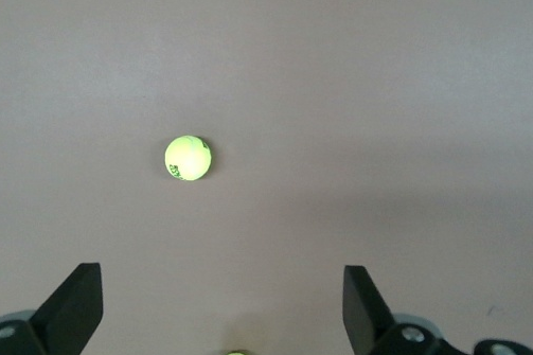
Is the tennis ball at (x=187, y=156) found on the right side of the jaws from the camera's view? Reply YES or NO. NO
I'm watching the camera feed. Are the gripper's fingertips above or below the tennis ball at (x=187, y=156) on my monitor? below
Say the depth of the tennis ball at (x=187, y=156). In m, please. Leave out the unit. 0.593
